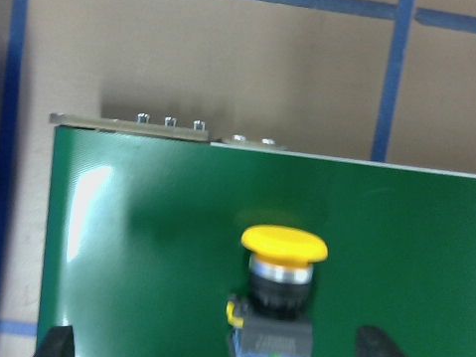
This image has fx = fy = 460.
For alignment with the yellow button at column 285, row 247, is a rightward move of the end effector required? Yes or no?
Yes

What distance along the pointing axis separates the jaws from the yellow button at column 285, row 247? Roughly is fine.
3 in

